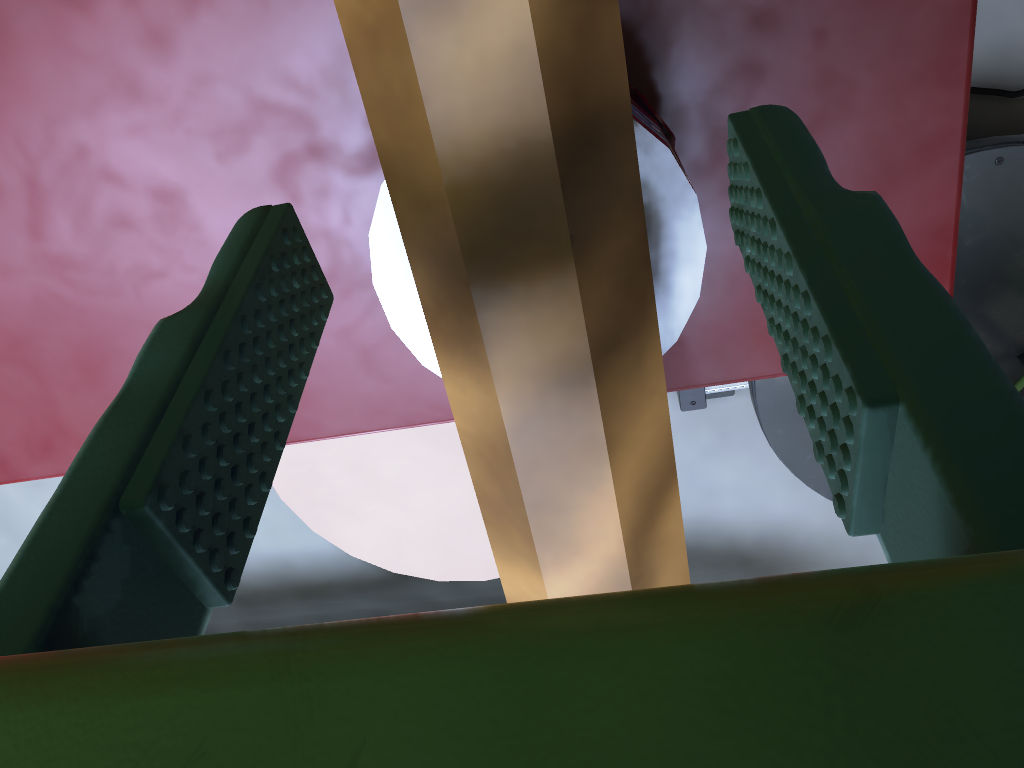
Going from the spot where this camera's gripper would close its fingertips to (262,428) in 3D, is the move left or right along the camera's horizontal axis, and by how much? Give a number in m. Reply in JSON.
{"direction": "left", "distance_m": 0.038}

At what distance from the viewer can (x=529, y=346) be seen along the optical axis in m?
0.148

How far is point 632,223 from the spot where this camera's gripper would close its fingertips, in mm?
23

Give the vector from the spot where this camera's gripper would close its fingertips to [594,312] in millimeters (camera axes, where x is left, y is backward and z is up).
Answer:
(-16, -3, -20)

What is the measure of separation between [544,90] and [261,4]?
0.143 m

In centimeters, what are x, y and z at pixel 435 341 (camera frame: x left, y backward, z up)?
(1.6, -16.3, 0.9)

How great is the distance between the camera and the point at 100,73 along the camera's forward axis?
0.237 meters

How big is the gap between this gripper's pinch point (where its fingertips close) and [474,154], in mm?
15

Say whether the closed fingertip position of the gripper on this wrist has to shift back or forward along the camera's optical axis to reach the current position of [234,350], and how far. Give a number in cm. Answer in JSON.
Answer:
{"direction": "back", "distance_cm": 3.2}

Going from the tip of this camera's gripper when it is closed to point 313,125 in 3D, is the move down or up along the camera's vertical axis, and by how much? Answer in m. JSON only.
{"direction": "up", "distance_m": 0.048}

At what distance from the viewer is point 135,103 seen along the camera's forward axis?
24.1 centimetres

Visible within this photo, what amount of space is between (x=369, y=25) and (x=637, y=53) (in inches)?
4.71

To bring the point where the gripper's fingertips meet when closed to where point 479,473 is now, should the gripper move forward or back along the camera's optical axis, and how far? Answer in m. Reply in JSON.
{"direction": "forward", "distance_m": 0.035}

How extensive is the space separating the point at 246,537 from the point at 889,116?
0.218 metres

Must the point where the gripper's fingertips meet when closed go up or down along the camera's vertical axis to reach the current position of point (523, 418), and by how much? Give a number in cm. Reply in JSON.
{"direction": "down", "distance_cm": 4.1}

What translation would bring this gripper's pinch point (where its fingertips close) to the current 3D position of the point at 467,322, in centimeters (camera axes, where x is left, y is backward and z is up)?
(0.9, -0.7, -2.2)

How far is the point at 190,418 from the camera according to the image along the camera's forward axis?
0.318 ft

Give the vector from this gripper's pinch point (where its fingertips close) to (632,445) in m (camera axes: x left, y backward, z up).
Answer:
(-0.026, -0.022, -0.047)

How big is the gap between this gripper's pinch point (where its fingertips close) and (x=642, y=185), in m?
0.049

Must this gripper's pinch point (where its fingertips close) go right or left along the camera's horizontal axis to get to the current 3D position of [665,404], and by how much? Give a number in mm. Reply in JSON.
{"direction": "right", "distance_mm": 34}
